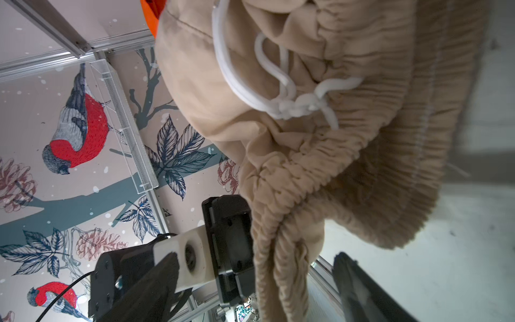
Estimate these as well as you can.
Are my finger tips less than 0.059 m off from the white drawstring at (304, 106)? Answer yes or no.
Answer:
no
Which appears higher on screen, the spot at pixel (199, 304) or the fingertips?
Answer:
the fingertips
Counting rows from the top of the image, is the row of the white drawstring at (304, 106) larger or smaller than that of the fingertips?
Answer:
smaller
